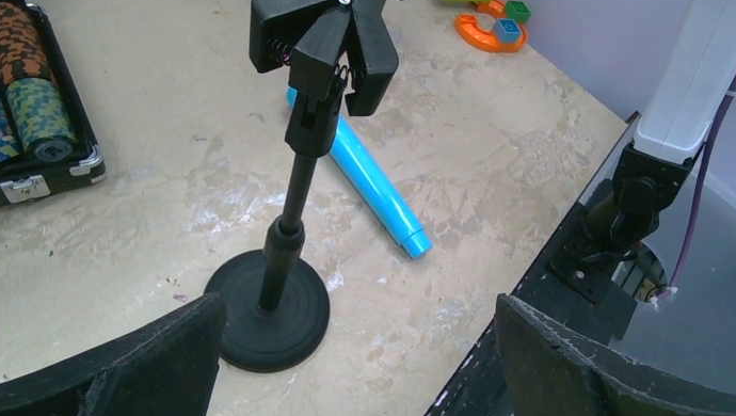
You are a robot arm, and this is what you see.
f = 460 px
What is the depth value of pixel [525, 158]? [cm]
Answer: Pixel [525, 158] sits about 61.0 cm away.
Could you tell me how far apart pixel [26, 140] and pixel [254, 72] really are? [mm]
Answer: Roughly 247 mm in a straight line.
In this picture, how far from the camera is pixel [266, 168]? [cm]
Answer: 48.5 cm or so.
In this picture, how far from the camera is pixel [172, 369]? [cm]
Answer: 10.7 cm, roughly.
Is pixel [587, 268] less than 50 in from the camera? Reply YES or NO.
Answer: YES
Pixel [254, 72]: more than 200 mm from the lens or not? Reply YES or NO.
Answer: YES
